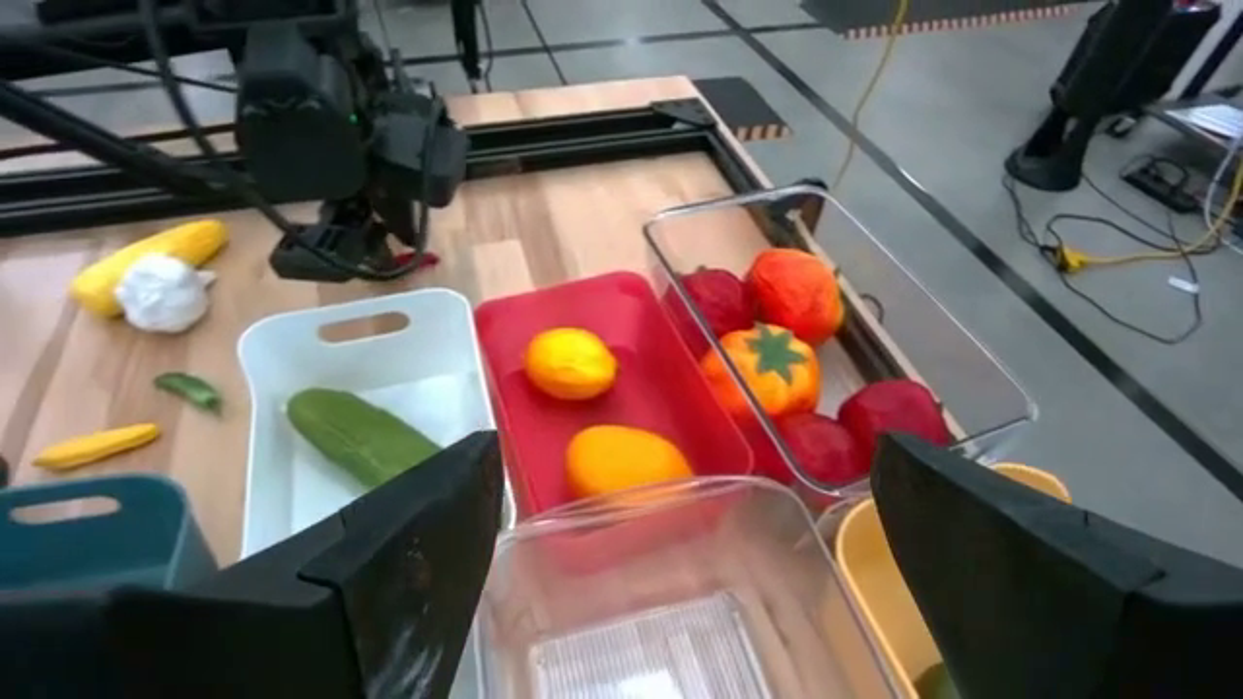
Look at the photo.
pos of the green vegetable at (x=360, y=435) relative to cam, x right, y down, z forward, in cm
[-16.3, 5.1, 38.2]
